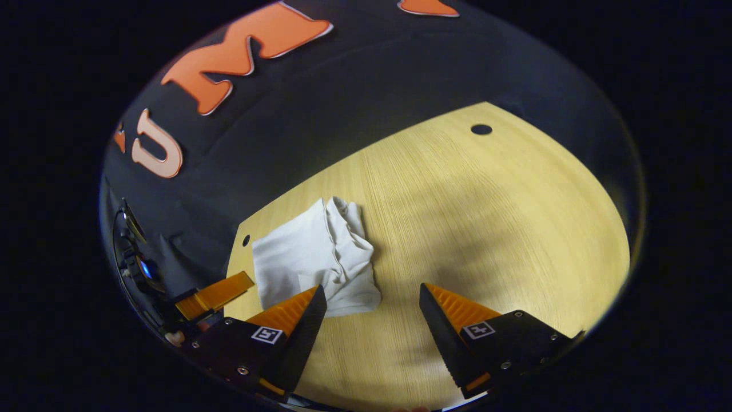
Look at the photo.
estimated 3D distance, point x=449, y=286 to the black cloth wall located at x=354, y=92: 48.3cm
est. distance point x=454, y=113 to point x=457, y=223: 40.8cm
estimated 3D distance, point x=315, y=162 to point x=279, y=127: 18.1cm
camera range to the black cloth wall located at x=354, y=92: 35.3cm
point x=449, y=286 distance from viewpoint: 21.3cm
